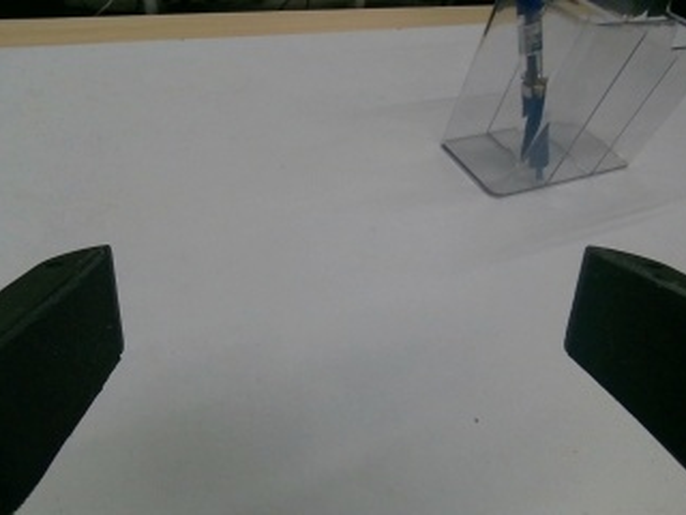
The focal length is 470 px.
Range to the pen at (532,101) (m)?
approx. 0.246 m
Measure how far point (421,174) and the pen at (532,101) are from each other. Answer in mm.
approx. 72 mm
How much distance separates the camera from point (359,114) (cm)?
approx. 32.3 cm
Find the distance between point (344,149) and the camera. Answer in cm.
approx. 29.2 cm
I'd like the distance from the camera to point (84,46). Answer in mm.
approx. 324 mm
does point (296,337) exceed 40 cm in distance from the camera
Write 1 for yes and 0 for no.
0
